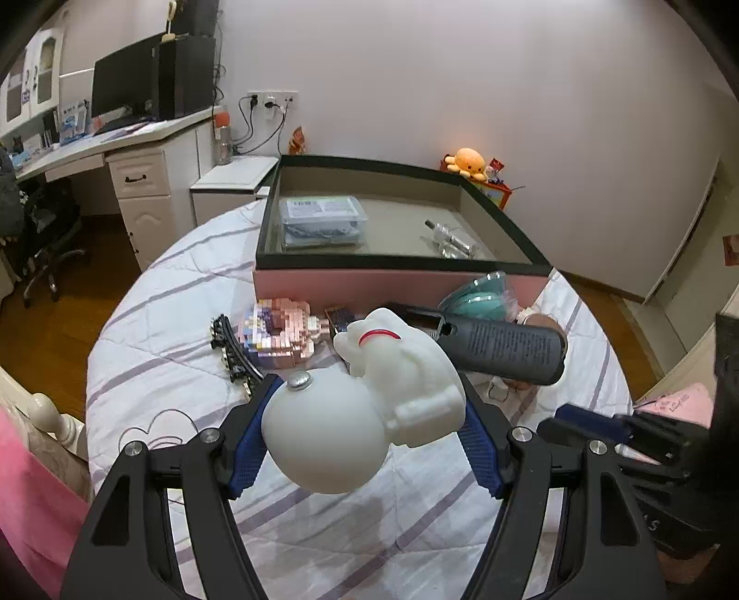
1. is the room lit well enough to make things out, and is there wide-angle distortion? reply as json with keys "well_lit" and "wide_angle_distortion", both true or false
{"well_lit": true, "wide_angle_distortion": true}
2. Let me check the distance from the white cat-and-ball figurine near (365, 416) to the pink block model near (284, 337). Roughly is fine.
roughly 5 in
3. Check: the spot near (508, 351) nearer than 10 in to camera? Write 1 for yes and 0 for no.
1
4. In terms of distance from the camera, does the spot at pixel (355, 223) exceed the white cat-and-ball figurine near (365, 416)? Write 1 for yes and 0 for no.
1
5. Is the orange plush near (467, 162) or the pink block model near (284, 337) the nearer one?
the pink block model
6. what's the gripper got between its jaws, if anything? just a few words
a white figurine with a round ball
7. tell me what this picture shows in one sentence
a black gripper with blue pads holds a white figurine over a round table with a striped quilted cover, where a big open box and assorted small items sit, with a desk and monitor in the room behind.
